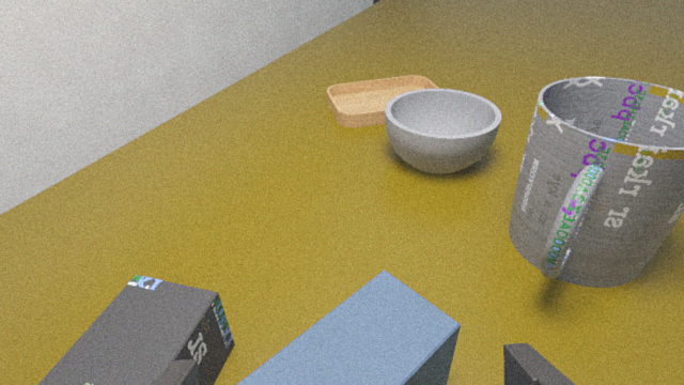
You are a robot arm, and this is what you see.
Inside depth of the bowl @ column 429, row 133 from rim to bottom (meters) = 0.042
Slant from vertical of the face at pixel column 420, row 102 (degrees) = 5
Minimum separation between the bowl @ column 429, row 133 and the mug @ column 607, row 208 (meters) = 0.043
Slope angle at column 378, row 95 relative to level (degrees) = 1
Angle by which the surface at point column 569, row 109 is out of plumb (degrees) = 0
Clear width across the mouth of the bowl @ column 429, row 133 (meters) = 0.088
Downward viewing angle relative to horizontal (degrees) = 36
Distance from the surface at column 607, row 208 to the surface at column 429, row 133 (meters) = 0.203
